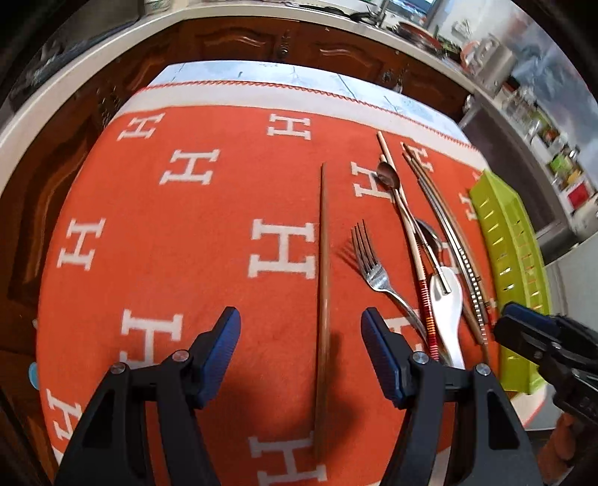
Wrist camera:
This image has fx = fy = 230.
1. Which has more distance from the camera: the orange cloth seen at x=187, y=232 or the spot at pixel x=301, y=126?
I'd go with the spot at pixel x=301, y=126.
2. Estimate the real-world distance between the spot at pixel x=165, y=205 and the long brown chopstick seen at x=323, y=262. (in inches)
Close to 5.2 in.
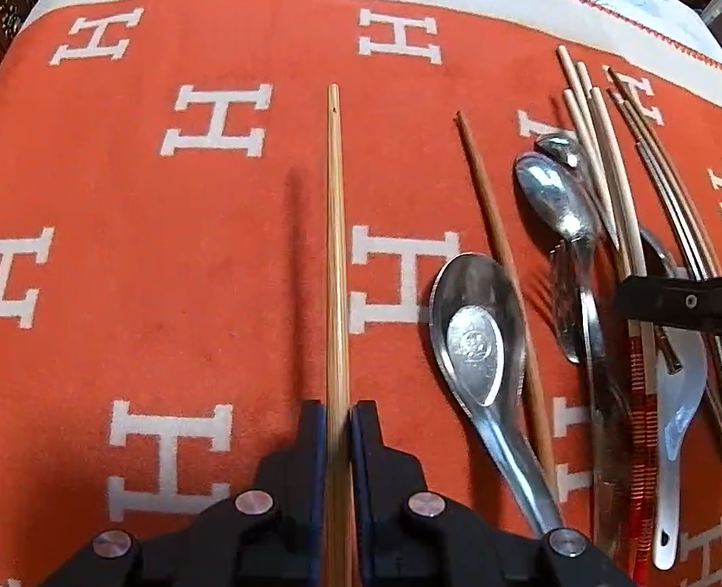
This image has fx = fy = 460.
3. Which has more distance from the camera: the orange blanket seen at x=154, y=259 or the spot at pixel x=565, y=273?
I'd go with the spot at pixel x=565, y=273.
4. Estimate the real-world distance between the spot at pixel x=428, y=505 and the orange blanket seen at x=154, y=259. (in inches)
Close to 5.5 in.
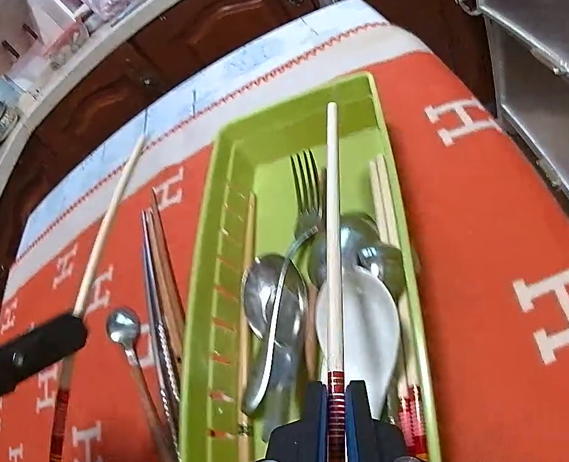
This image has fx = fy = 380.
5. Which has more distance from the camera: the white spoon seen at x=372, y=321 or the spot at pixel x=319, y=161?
I'd go with the spot at pixel x=319, y=161.
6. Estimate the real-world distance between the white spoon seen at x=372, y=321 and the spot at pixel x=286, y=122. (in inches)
Close to 6.7 in.
